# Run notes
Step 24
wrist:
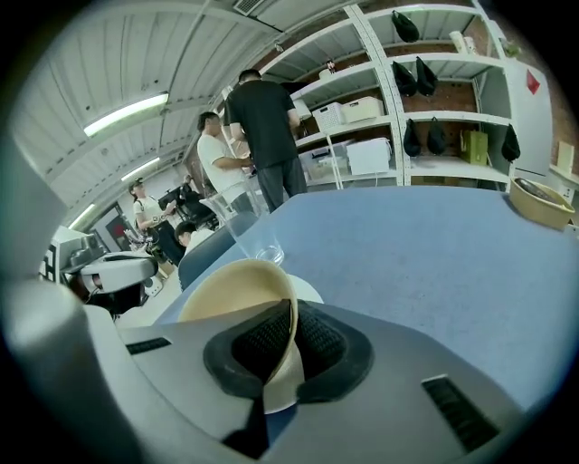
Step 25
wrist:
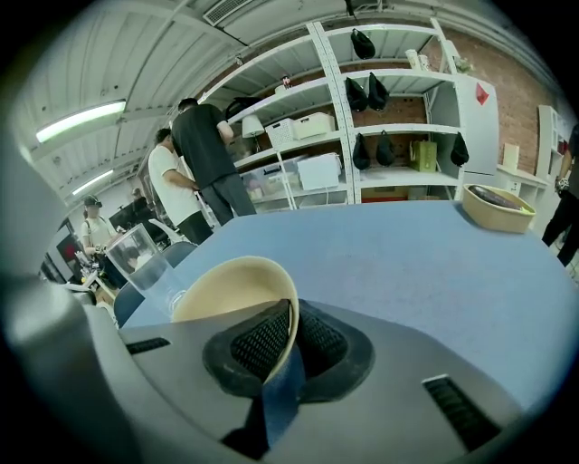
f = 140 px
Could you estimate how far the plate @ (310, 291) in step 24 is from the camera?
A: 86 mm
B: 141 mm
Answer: B: 141 mm
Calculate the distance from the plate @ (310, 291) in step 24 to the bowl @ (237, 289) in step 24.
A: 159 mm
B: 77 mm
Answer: B: 77 mm
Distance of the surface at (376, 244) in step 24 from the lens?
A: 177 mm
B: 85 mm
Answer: A: 177 mm
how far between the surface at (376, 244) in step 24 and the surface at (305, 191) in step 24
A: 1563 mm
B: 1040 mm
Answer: B: 1040 mm
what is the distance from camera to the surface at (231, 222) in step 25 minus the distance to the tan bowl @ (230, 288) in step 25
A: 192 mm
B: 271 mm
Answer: B: 271 mm
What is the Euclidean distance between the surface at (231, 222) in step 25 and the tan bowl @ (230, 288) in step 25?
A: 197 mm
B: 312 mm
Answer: B: 312 mm
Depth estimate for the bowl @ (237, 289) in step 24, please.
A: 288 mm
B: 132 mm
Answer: B: 132 mm
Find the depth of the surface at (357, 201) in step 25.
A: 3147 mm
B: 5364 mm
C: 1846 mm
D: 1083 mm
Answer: D: 1083 mm
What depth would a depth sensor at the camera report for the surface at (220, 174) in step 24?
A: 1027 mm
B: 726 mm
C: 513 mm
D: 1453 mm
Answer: A: 1027 mm
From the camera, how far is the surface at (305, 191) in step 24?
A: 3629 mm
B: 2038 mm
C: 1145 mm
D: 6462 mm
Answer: C: 1145 mm
